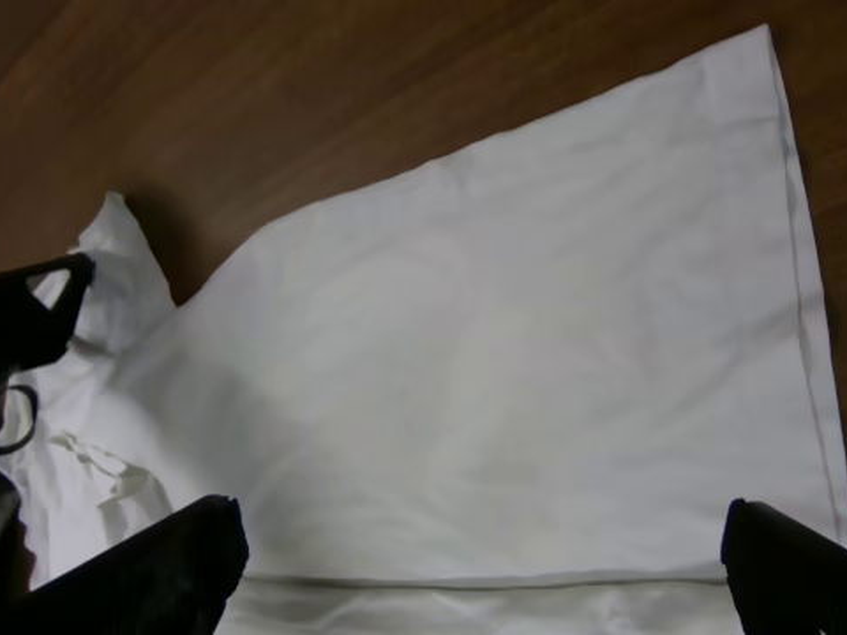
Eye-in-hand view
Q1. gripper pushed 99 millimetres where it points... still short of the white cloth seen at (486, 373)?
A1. Yes.

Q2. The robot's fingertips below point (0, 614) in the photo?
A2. No.

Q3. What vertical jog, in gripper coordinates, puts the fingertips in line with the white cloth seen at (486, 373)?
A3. Down: 91 millimetres.

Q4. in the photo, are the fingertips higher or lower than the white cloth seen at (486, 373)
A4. Lower.

